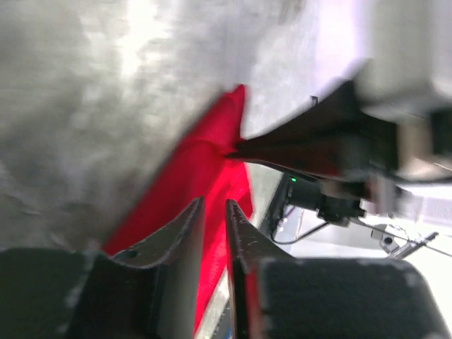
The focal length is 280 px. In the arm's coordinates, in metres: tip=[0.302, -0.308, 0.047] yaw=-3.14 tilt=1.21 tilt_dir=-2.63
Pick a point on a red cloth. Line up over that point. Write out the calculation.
Red cloth: pixel (198, 171)
Spot straight below the gripper: (165, 192)
Error right in the picture ~ 0.038 m
Error up in the picture ~ -0.002 m
Picture right, in the arm's axes = (cos(yaw), sin(yaw)) = (cos(-3.14), sin(-3.14)) = (-1.000, -0.002)
Picture up, in the arm's axes = (-sin(yaw), cos(yaw)) = (0.002, -1.000)
Move = error right * picture right + error up * picture up = 0.038 * (-1.000, -0.002) + (-0.002) * (0.002, -1.000) = (-0.038, 0.002) m
Target = tip + move = (0.302, -0.308) + (-0.038, 0.002) = (0.264, -0.306) m
Distance to move = sqrt((-0.038)**2 + 0.002**2) = 0.038 m
Already lined up (within 0.02 m)? 0.038 >= 0.02, so no
